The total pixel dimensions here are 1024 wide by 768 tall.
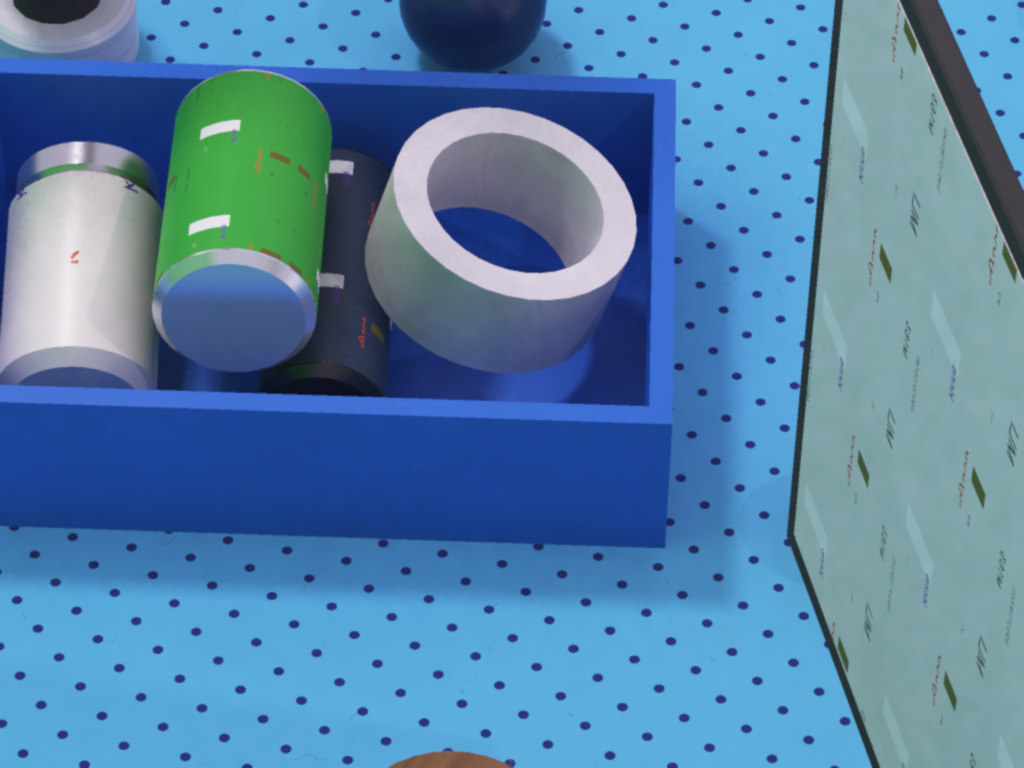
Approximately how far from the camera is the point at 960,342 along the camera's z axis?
127.8 centimetres

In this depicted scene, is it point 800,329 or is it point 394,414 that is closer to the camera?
point 394,414

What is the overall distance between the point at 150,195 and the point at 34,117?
0.283ft

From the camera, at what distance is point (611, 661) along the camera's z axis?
1.702 metres

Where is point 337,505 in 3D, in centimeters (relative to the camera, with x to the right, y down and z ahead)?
(-7.1, 4.9, 173.0)

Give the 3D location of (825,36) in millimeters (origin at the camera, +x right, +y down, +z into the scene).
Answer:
(144, -159, 1956)

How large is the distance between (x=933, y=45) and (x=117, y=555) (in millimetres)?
582

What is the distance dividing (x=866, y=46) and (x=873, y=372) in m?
0.116

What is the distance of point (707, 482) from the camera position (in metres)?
1.768

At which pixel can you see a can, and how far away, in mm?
(243, 222), 1702 mm

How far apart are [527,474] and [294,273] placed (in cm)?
12.4

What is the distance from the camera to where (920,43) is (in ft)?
4.166

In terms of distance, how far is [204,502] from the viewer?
1.732 m

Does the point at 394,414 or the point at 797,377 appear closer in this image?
the point at 394,414

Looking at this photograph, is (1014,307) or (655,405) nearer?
(1014,307)

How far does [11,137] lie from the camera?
1850 mm

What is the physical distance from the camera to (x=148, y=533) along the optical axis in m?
1.745

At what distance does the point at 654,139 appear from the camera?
1799mm
